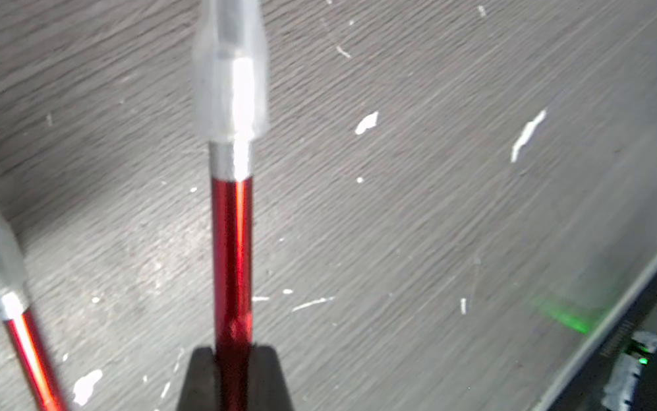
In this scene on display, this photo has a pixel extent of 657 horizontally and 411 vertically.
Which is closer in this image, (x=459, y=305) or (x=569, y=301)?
(x=459, y=305)

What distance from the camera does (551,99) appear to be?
0.268 m

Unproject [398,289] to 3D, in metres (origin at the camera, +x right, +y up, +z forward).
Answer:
(0.028, -0.034, 0.224)

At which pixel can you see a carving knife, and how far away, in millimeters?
(233, 266), 80 millimeters

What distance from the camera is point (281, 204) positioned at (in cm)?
17.0

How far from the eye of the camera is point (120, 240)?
13.3cm

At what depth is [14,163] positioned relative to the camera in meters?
0.107

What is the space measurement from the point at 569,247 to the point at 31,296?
297 millimetres

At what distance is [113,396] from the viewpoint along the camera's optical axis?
0.478 feet

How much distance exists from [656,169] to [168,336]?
0.353 meters

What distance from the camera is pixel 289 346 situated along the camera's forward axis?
0.190 m

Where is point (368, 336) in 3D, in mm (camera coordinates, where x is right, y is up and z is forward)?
(14, -53, 218)

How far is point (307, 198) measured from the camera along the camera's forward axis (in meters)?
0.177

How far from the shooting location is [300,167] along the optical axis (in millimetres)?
172

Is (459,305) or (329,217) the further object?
(459,305)

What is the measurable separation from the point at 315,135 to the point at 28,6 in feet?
0.352

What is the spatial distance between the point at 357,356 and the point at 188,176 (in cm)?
11.6

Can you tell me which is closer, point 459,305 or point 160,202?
point 160,202
